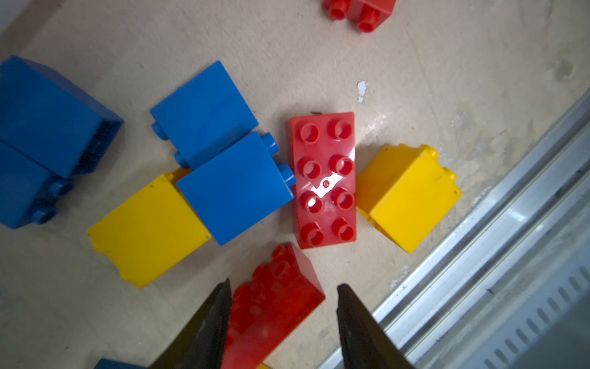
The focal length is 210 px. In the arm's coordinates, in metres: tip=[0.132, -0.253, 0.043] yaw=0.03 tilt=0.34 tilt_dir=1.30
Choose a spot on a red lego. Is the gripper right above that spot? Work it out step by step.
Red lego: at (275, 300)
Where the gripper would land: (283, 294)
Gap right in the picture ≈ -0.004 m
Gap up in the picture ≈ -0.003 m
Picture right, in the arm's axes = (cos(yaw), sin(yaw)) = (cos(0.03), sin(0.03)) = (1.000, 0.030)
Picture up, in the arm's axes = (-sin(yaw), cos(yaw)) = (-0.030, 1.000)
Move = gap right * picture right + gap up * picture up = -0.004 * (1.000, 0.030) + (-0.003) * (-0.030, 1.000) = (-0.004, -0.003) m
Goal = tip + move = (0.132, -0.253) + (-0.004, -0.003) = (0.128, -0.256) m
Length of the move = sqrt((-0.004)^2 + (-0.003)^2) = 0.005 m
Lined up (within 0.02 m)? 0.005 < 0.02, so yes
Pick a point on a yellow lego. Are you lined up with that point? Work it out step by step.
Yellow lego: at (408, 191)
Where the gripper would land: (283, 294)
Gap right in the picture ≈ 0.058 m
Gap up in the picture ≈ 0.045 m
Picture right, in the arm's axes = (cos(yaw), sin(yaw)) = (cos(0.03), sin(0.03)) = (1.000, 0.030)
Picture up, in the arm's axes = (-sin(yaw), cos(yaw)) = (-0.030, 1.000)
Move = gap right * picture right + gap up * picture up = 0.058 * (1.000, 0.030) + 0.045 * (-0.030, 1.000) = (0.057, 0.047) m
Goal = tip + move = (0.132, -0.253) + (0.057, 0.047) = (0.189, -0.206) m
Length of the move = sqrt(0.057^2 + 0.047^2) = 0.074 m
Lined up (within 0.02 m)? 0.074 >= 0.02, so no
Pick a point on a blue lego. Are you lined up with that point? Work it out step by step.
Blue lego: at (203, 117)
Where the gripper would land: (283, 294)
Gap right in the picture ≈ -0.035 m
Gap up in the picture ≈ 0.077 m
Picture right, in the arm's axes = (cos(yaw), sin(yaw)) = (cos(0.03), sin(0.03)) = (1.000, 0.030)
Picture up, in the arm's axes = (-sin(yaw), cos(yaw)) = (-0.030, 1.000)
Move = gap right * picture right + gap up * picture up = -0.035 * (1.000, 0.030) + 0.077 * (-0.030, 1.000) = (-0.037, 0.076) m
Goal = tip + move = (0.132, -0.253) + (-0.037, 0.076) = (0.095, -0.177) m
Length of the move = sqrt((-0.037)^2 + 0.076^2) = 0.085 m
Lined up (within 0.02 m)? 0.085 >= 0.02, so no
